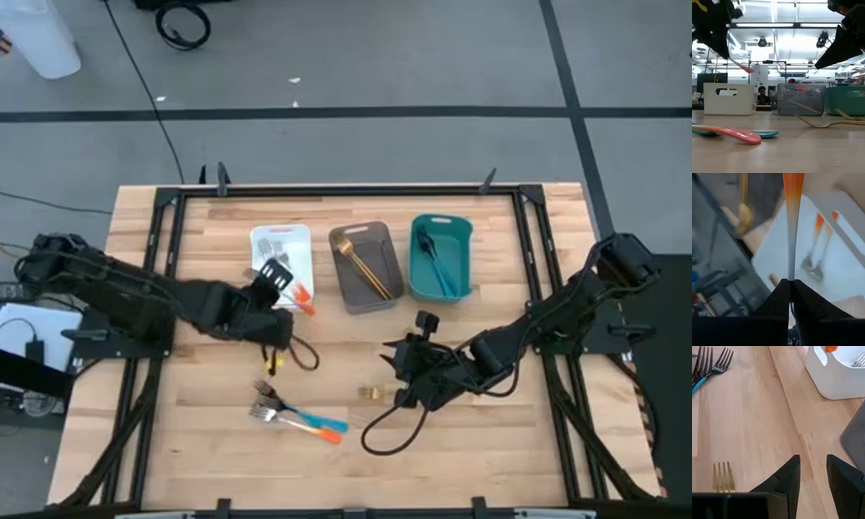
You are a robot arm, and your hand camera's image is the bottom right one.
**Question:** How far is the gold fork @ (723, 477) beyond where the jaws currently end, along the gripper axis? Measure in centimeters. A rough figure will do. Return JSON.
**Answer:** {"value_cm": 6}

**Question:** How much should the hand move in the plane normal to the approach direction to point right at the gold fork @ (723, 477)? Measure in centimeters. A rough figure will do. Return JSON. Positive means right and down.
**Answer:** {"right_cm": -10, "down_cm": 6}

